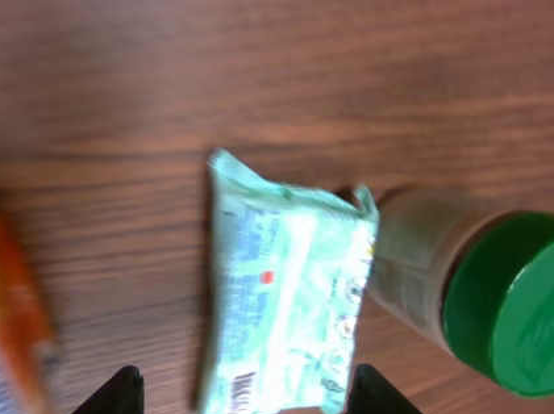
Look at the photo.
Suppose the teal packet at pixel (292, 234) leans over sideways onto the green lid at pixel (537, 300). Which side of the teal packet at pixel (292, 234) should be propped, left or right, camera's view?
right
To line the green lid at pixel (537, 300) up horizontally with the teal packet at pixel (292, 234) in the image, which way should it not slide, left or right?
right
